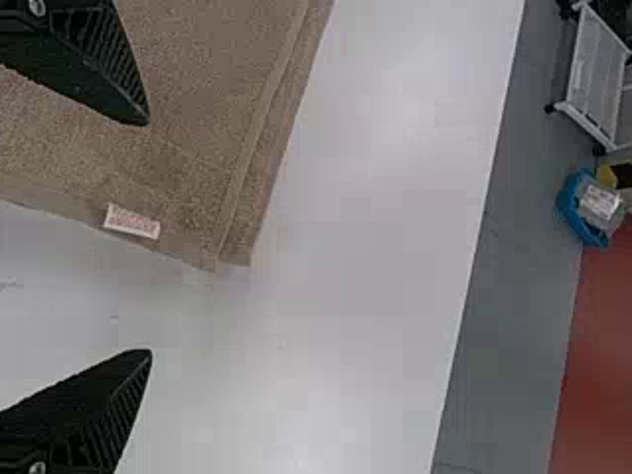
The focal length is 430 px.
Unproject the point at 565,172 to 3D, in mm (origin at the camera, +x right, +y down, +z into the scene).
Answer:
(1094, -282, 1850)

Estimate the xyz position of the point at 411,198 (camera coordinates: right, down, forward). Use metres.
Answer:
(0.081, -0.033, 0.361)

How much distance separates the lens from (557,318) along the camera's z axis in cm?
175.4

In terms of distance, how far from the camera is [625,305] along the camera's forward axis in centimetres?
203.6

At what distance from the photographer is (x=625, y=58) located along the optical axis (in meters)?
2.02

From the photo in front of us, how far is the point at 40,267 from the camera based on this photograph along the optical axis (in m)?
0.23

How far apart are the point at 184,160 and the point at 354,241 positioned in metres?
0.14

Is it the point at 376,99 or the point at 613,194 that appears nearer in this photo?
the point at 376,99

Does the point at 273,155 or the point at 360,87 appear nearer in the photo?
the point at 273,155

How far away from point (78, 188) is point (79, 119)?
0.04 meters

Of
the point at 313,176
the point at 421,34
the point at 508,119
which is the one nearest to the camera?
the point at 313,176

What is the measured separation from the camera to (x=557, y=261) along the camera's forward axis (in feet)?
5.84

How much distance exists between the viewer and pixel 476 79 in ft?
1.34

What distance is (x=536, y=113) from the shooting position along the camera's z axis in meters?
1.78

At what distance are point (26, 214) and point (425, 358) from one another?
29.8 cm

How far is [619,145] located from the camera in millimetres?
1888

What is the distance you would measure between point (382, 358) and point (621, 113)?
7.272 ft

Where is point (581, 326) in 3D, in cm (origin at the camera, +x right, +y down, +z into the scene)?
(115.6, 39.1, 183.9)

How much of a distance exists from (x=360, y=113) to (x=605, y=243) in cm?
188.0

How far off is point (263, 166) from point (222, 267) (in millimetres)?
72

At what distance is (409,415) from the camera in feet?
1.12

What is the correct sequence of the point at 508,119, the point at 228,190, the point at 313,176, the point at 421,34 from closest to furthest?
the point at 228,190, the point at 313,176, the point at 421,34, the point at 508,119
